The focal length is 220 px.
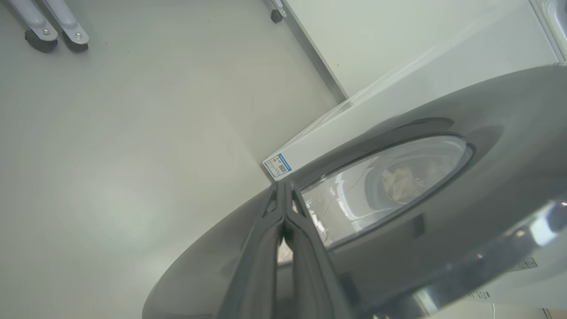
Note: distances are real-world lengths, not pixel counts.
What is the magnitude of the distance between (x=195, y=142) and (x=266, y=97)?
391 mm

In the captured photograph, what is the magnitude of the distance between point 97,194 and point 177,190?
193 millimetres

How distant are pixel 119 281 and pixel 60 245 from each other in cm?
15.5

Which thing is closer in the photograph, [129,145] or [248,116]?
[129,145]

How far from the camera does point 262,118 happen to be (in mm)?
916

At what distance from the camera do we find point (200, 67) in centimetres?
84.1

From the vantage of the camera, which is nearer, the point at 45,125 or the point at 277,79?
the point at 45,125

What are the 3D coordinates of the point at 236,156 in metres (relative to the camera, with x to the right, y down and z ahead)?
(-0.170, 0.007, 0.791)

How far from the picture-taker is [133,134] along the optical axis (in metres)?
0.630

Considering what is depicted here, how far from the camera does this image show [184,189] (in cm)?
65.7

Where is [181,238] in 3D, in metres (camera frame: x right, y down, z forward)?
(-0.287, 0.236, 0.604)

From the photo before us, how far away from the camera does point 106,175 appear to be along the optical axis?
56.0cm

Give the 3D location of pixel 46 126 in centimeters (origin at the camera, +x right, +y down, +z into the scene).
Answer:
(-60.5, -7.2, 52.0)

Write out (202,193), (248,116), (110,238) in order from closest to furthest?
1. (110,238)
2. (202,193)
3. (248,116)

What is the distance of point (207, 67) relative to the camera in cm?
86.0

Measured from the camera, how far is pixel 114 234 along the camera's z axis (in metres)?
0.524

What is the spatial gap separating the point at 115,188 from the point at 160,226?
15.6 cm

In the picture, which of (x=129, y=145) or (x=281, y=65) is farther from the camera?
(x=281, y=65)

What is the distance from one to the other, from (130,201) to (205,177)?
8.41 inches

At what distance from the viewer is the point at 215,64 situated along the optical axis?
2.900ft

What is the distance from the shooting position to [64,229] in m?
0.474

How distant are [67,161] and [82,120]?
0.119 meters

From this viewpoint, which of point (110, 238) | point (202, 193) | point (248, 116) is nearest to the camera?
point (110, 238)
